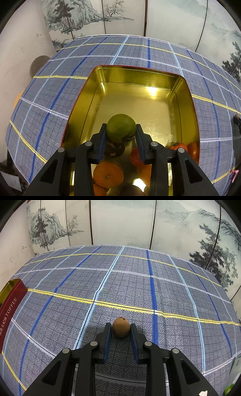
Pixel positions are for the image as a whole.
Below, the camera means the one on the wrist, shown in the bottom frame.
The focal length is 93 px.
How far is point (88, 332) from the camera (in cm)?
12.2
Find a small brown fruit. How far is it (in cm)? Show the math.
Pixel: (120, 327)
Endpoints: (121, 316), (121, 337)
Apparent size = 337 - 316 = 21 px
Real size: about 2.7 cm
Depth = focal length * real size / apparent size = 93 * 2.7 / 21 = 12.0 cm
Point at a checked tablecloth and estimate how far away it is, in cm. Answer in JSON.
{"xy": [135, 284], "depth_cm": 19.0}
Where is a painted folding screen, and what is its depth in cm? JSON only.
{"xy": [120, 222], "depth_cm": 50.2}
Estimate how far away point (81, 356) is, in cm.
6.0
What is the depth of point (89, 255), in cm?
29.5
